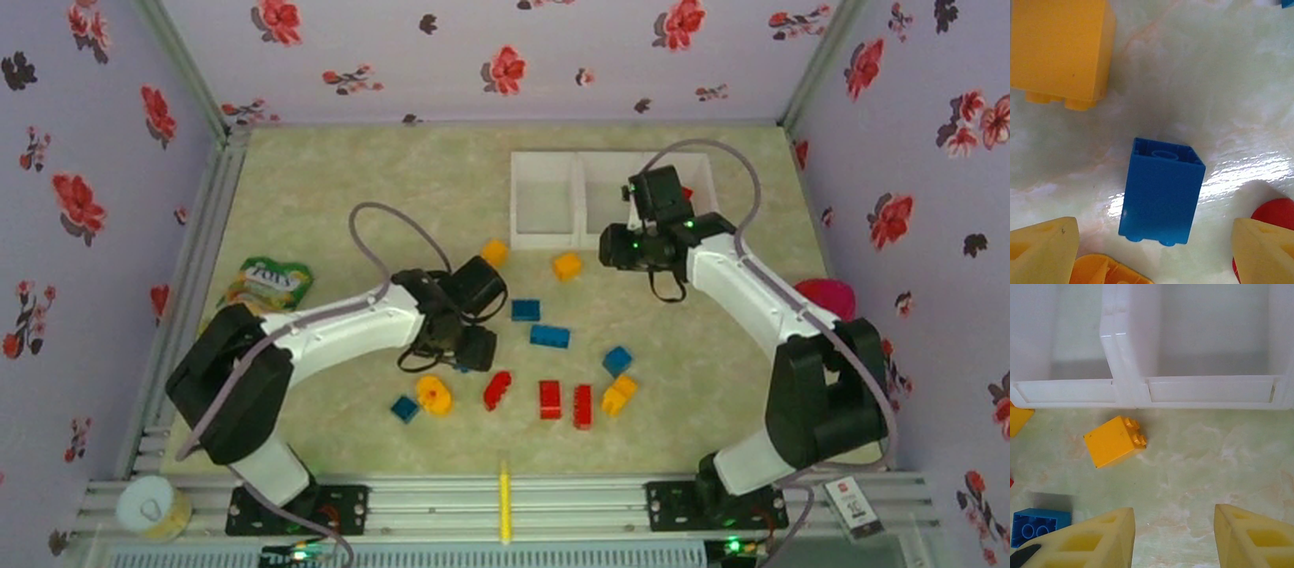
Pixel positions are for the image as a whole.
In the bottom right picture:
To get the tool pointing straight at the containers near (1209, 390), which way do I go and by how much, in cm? right by 2.8 centimeters, up by 2.4 centimeters
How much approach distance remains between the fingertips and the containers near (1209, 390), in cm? 9.7 centimeters
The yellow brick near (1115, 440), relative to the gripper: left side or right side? left
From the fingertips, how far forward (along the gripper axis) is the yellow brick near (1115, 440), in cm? 10.0 centimeters
